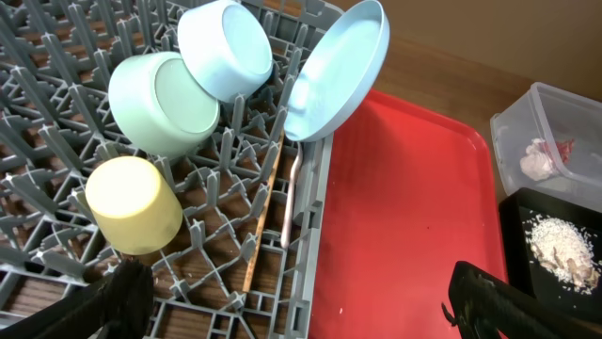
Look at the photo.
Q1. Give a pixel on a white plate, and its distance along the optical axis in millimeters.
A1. (339, 70), 394 millimetres

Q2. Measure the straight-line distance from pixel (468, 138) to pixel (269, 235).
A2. 415 millimetres

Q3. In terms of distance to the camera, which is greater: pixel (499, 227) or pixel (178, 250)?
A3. pixel (499, 227)

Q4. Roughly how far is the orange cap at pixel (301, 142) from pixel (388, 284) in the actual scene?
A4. not in frame

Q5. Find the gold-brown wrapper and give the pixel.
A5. not visible

